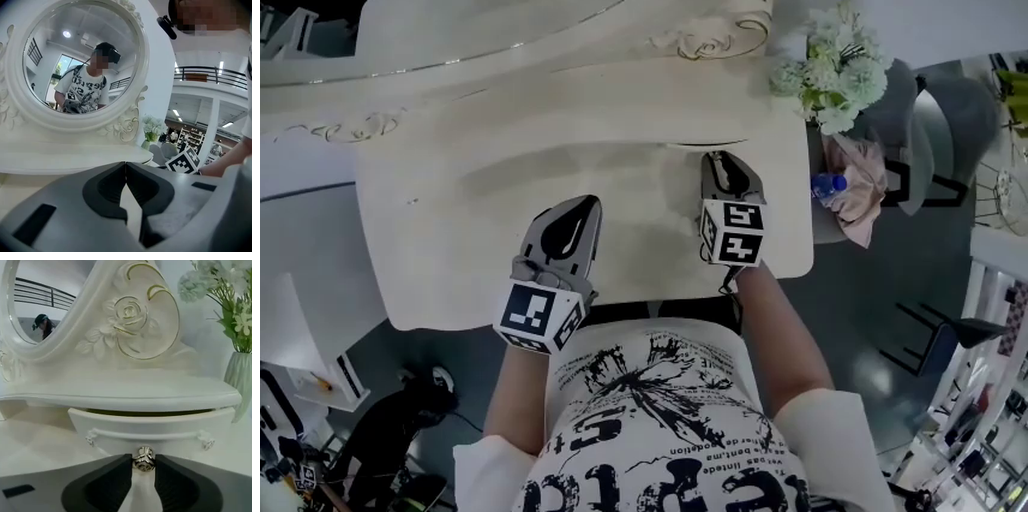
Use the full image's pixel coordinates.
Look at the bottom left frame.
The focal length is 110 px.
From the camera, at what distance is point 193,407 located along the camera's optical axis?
3.33 inches

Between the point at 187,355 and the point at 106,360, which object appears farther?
the point at 106,360

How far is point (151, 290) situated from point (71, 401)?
0.206 metres

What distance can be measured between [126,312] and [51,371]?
241 millimetres

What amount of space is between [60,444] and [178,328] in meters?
0.276

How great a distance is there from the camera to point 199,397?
0.085 m

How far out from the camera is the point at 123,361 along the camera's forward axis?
0.216 m

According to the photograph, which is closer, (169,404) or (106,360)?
(169,404)

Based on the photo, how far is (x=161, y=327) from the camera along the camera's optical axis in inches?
6.83

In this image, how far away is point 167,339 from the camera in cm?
17.6

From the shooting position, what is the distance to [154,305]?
167mm

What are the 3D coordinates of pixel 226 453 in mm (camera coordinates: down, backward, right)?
(92, -106, 136)

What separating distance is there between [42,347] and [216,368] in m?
0.387

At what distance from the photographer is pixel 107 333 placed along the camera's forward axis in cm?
20.9

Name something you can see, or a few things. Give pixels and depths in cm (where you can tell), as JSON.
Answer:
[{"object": "low shelf", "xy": [111, 401], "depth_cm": 10.1}, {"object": "small drawer", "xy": [148, 423]}]

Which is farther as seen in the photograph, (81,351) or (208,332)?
(81,351)

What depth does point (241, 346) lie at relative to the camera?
10.8 cm

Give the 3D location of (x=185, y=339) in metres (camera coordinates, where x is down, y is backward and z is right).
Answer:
(-0.081, -0.170, 0.097)
